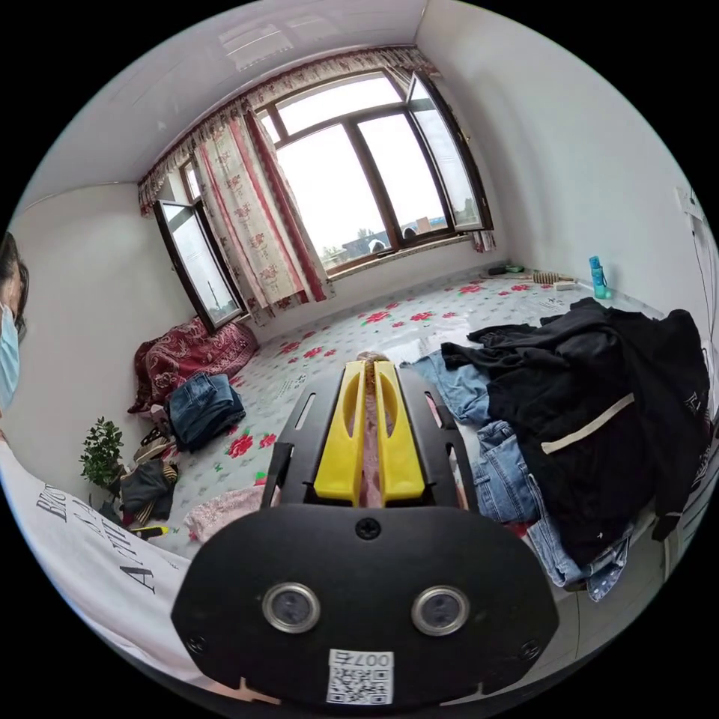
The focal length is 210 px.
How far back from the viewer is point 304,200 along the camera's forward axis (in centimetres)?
154.3

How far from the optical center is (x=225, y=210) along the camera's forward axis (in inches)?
49.73

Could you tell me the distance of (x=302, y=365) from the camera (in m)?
1.194

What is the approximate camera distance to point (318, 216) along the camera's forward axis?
5.371 feet

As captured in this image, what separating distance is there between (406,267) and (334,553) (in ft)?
5.952

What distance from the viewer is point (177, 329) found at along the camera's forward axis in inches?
52.11

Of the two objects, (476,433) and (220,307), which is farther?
(220,307)

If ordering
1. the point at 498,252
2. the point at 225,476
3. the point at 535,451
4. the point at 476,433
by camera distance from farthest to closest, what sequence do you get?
the point at 498,252
the point at 225,476
the point at 476,433
the point at 535,451

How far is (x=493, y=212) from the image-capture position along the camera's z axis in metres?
1.289

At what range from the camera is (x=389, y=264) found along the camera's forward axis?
62.17 inches

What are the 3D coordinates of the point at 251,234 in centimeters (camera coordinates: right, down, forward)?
(-86.1, -106.1, 138.4)

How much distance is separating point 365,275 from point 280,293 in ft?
2.413

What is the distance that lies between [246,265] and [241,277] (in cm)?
13.8

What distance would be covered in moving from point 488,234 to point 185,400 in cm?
221.3

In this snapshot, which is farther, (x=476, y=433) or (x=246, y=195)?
(x=246, y=195)

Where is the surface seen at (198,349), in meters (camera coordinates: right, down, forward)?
(-1.248, -0.132, 1.369)

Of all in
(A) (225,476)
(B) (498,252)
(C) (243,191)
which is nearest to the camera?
(A) (225,476)

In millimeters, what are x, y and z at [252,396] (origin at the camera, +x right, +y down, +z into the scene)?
(-587, 169, 1089)

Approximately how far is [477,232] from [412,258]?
1.916 ft

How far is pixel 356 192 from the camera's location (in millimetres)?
1543

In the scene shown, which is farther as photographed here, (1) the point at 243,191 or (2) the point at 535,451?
(1) the point at 243,191

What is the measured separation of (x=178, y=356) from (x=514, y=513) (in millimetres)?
1863

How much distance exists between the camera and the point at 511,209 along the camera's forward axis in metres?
1.125
